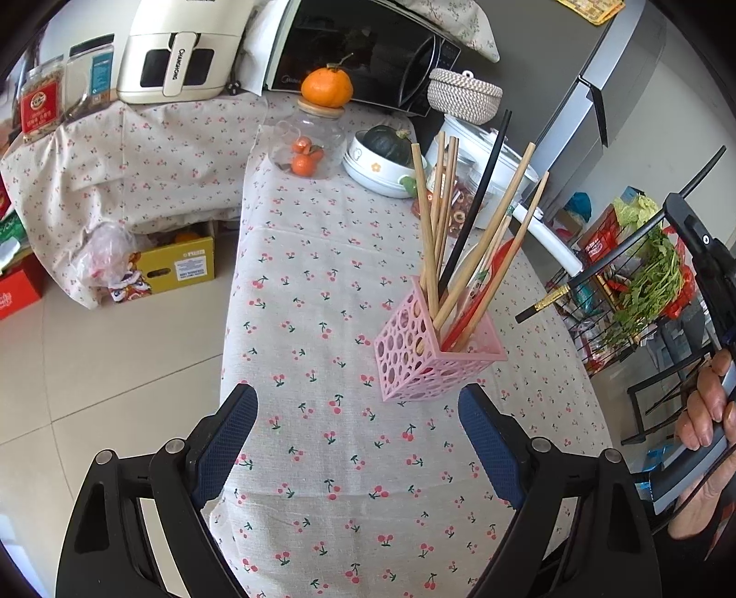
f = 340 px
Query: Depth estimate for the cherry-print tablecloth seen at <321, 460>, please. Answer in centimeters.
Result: 20.9
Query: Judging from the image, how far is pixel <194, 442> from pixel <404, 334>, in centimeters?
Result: 19.9
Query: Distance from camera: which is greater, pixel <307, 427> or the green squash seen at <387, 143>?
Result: green squash seen at <387, 143>
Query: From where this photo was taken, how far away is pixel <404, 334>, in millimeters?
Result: 242
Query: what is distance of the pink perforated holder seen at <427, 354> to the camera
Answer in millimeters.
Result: 206
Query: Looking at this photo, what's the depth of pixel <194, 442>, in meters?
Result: 0.063
